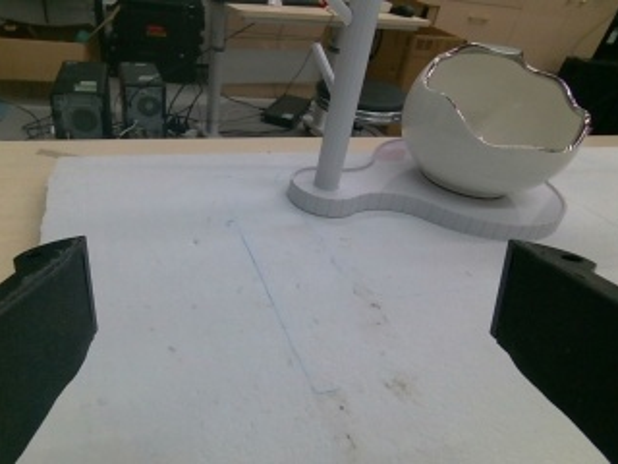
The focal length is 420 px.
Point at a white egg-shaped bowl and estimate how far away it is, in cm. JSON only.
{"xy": [493, 118], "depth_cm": 38.8}
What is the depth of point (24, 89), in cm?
236.0
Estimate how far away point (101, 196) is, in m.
0.33
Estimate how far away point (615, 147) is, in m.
0.55
